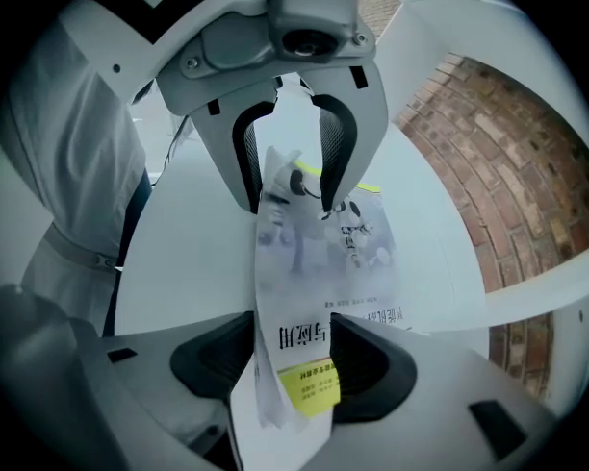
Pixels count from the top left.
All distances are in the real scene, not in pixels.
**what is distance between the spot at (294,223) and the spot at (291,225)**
0.5 cm

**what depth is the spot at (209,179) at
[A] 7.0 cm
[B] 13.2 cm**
[B]

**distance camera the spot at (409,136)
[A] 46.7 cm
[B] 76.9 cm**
[A]

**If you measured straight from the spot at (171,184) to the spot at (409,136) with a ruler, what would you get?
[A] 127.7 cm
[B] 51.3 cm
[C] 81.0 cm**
[C]

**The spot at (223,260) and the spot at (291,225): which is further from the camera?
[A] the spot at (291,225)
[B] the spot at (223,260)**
[A]

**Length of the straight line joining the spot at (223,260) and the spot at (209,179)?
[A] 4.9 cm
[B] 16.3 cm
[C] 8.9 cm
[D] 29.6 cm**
[C]

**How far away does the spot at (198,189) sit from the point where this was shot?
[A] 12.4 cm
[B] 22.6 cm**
[A]

